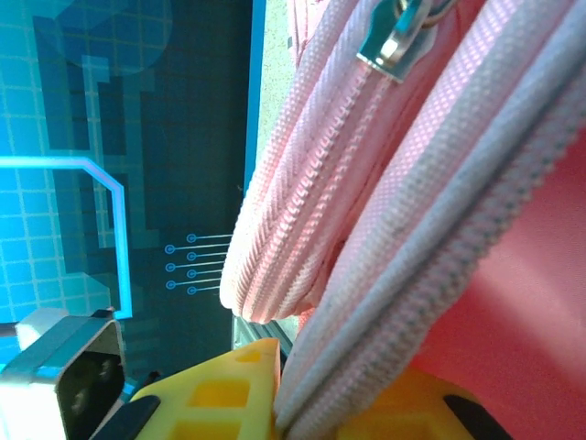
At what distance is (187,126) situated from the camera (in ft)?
1.971

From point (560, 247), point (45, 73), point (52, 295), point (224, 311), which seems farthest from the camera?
point (224, 311)

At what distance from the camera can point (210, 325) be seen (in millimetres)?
747

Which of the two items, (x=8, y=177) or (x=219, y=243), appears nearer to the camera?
(x=8, y=177)

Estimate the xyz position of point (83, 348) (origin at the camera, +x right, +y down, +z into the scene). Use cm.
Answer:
(-8.9, 5.3, 15.0)

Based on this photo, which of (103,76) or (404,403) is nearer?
(404,403)

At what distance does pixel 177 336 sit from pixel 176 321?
0.037 meters

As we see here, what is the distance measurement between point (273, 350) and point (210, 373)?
16 millimetres

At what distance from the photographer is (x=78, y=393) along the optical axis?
0.148m

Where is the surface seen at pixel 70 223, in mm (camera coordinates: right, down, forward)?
(-360, -1, 571)

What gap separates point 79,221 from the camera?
57.6 cm

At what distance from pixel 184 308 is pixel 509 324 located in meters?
0.669

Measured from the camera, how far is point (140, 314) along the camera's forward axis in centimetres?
67.3

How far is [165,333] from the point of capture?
2.321 ft

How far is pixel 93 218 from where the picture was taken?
58.4cm

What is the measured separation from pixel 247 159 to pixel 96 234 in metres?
0.283

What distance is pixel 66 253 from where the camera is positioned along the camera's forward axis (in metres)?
0.583

